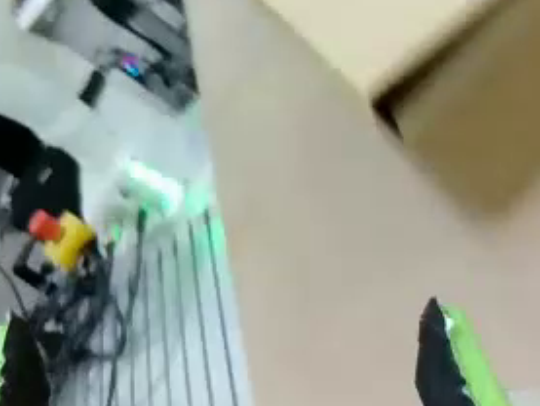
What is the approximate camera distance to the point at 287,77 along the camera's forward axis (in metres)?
0.599

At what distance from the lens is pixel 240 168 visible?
0.578 metres

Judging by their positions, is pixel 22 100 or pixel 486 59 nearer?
pixel 486 59

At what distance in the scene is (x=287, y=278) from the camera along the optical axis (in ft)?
1.524

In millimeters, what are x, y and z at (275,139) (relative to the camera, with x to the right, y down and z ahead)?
(5, -50, 561)

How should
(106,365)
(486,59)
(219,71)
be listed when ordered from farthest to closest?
1. (106,365)
2. (219,71)
3. (486,59)

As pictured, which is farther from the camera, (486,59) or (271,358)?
(271,358)

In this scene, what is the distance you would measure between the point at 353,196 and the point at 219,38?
362mm

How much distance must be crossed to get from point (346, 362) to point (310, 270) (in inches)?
3.12

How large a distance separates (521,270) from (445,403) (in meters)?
0.227

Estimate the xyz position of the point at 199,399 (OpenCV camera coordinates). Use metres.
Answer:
(-0.068, 0.199, 0.697)

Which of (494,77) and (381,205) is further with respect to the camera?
(381,205)

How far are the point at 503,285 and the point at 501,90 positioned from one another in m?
0.094

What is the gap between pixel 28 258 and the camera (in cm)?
107.1

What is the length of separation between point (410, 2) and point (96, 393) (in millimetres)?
672

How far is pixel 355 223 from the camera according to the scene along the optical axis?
17.30 inches

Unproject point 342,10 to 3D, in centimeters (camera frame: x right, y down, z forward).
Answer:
(3.9, -10.0, 35.9)

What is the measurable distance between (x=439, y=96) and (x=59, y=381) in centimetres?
76.2

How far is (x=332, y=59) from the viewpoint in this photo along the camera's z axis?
33.5 centimetres

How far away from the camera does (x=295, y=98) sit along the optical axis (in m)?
0.568

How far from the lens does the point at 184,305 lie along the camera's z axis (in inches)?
31.15

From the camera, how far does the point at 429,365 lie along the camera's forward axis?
135mm

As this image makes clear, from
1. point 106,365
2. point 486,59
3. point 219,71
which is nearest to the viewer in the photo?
point 486,59
